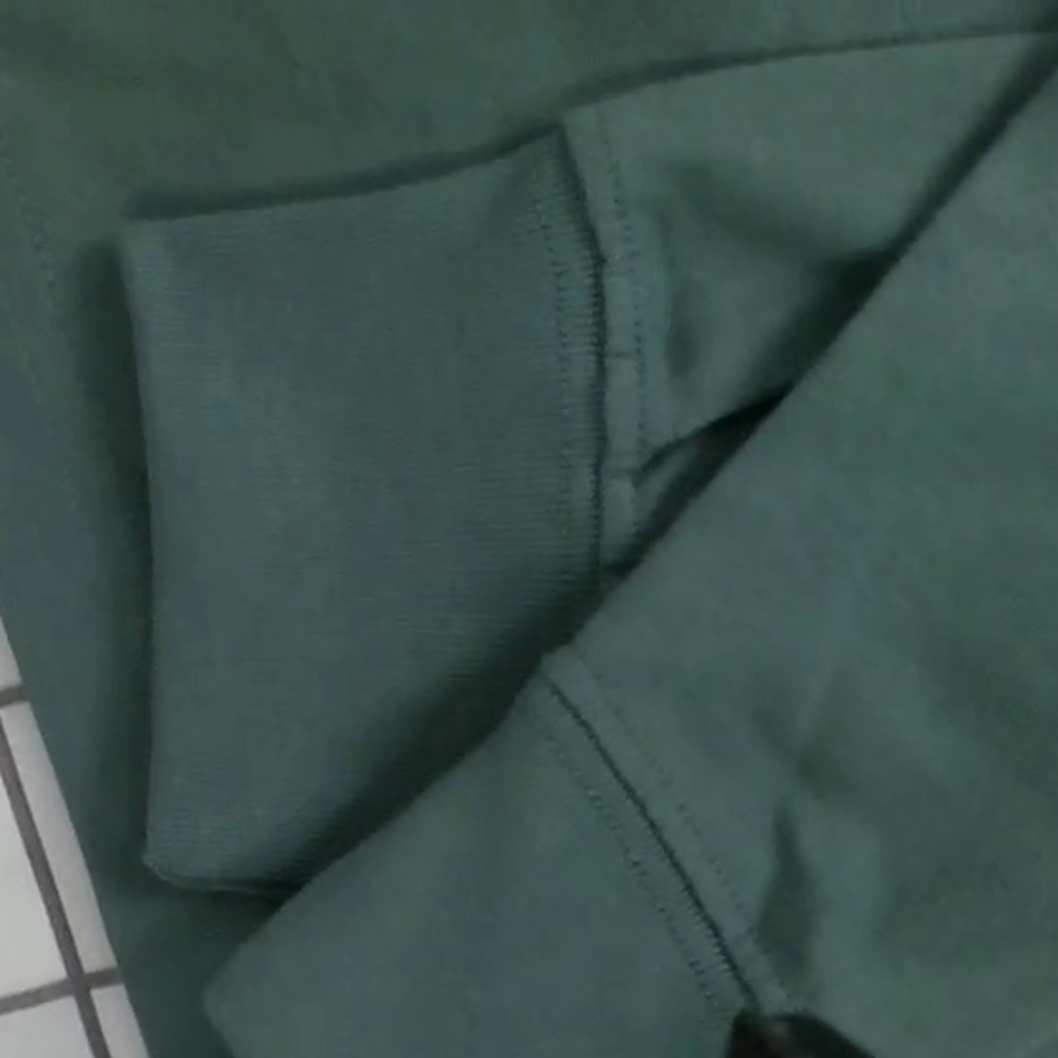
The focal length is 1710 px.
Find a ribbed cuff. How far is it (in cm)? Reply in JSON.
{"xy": [370, 326], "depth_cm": 20.9}
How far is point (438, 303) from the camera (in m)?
0.21
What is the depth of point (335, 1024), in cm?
21.5
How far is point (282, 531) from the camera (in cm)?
21.5
